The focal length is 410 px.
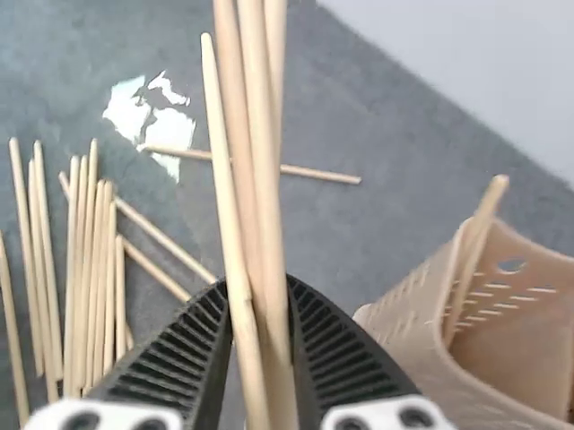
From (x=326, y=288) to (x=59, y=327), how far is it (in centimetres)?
19.6

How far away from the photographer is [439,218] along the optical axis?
369 millimetres

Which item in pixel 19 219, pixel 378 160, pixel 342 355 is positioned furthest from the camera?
pixel 378 160

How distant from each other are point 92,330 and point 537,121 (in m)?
0.413

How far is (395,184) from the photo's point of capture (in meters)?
0.379

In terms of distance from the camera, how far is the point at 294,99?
1.343 ft

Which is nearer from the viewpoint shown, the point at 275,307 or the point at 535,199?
the point at 275,307

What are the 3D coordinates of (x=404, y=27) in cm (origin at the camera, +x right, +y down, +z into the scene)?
(12.2, -18.2, 40.7)

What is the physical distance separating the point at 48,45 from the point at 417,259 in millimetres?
406

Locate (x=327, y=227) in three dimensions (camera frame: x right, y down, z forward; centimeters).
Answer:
(4.0, 1.5, 35.1)

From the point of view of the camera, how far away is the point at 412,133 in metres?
0.410

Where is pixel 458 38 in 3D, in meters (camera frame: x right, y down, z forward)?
(0.163, -0.159, 0.378)

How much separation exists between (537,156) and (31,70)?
1.620 ft

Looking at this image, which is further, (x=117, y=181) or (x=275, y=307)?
(x=117, y=181)

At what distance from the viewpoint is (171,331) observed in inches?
3.86

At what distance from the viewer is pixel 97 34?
417 mm

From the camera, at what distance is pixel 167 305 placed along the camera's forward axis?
12.03 inches

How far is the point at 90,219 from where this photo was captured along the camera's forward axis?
12.69 inches

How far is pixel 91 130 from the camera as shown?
364mm

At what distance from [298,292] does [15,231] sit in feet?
0.936

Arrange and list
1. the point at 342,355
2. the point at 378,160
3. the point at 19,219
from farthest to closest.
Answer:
the point at 378,160, the point at 19,219, the point at 342,355

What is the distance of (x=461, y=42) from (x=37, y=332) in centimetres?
42.2
